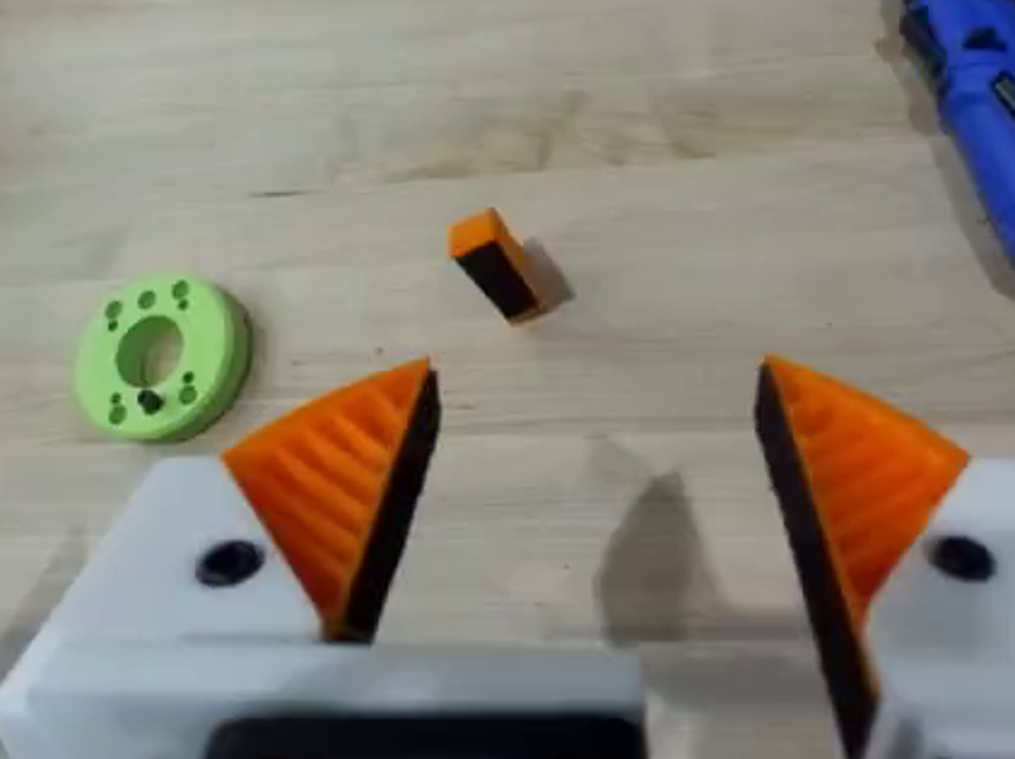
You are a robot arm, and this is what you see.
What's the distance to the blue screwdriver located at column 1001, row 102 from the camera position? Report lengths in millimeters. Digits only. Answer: 372
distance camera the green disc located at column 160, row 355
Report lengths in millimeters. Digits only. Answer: 461
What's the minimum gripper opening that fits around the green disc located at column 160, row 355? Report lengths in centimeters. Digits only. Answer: 9.4
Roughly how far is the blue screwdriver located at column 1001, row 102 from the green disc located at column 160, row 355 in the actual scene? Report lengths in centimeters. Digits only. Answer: 42.1
